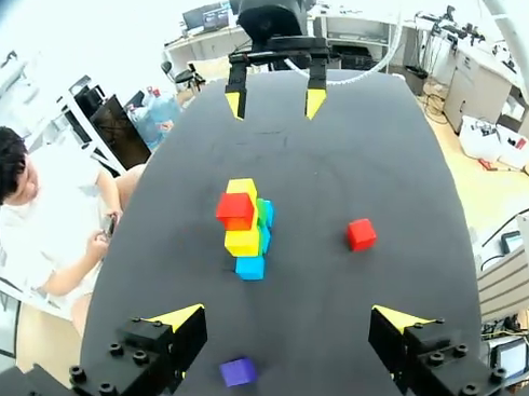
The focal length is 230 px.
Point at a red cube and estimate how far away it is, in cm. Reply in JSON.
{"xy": [361, 232], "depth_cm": 29.1}
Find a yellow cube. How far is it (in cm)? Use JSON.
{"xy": [239, 183], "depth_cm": 28.0}
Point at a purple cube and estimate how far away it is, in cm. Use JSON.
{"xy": [239, 371], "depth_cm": 22.0}
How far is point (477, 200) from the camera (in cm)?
113.8
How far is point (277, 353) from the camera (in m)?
0.253
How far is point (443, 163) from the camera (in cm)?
37.3
